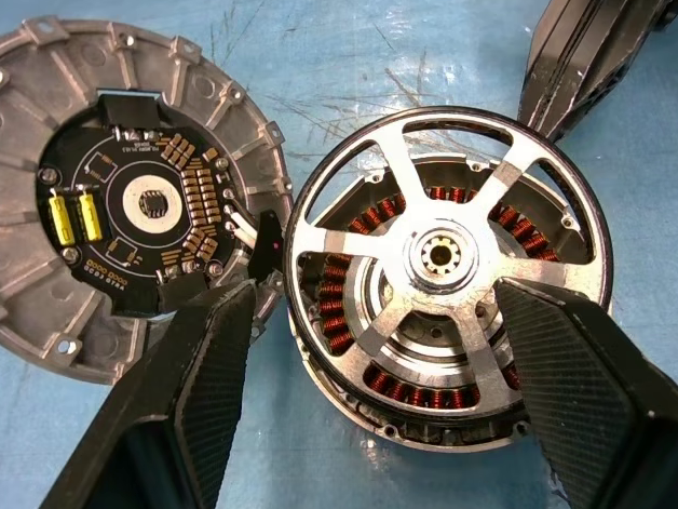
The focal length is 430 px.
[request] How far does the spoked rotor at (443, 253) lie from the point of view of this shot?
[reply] 113 mm
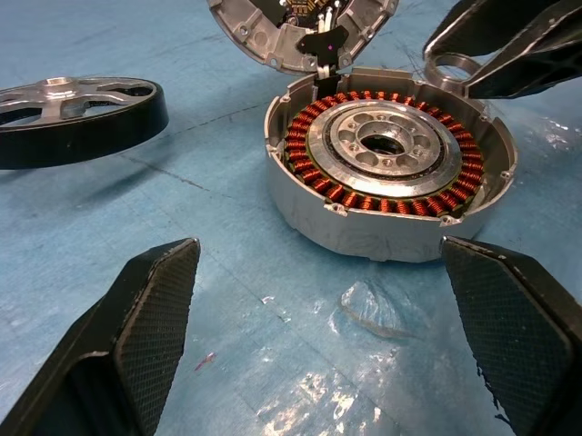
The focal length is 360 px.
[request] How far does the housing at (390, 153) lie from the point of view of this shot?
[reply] 149 mm
